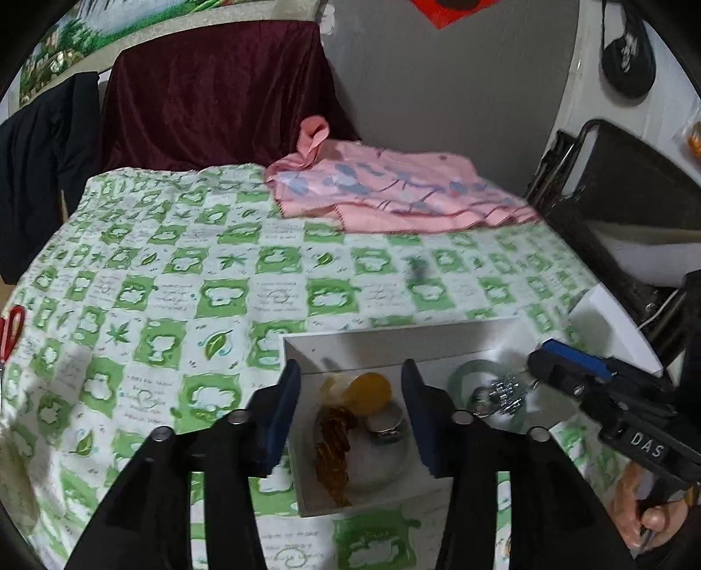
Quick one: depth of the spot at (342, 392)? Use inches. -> 6.3in
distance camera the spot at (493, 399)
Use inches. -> 6.6in
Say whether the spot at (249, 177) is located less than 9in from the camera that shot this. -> No
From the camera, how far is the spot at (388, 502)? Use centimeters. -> 12.2cm
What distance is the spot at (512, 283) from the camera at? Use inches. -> 11.7in
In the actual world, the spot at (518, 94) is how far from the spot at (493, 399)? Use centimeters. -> 85.5cm
